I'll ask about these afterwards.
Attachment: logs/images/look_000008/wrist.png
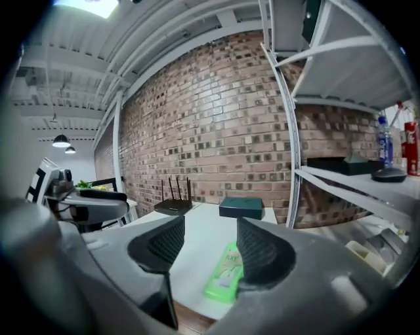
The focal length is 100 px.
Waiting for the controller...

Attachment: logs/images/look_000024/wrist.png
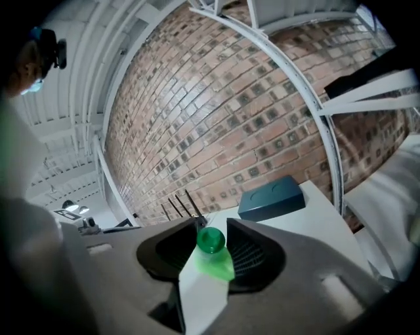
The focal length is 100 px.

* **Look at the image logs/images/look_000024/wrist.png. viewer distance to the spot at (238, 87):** 0.357 metres.
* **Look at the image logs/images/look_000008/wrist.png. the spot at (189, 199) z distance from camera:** 0.728 metres.
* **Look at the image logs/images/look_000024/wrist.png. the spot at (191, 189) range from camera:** 0.634 metres.
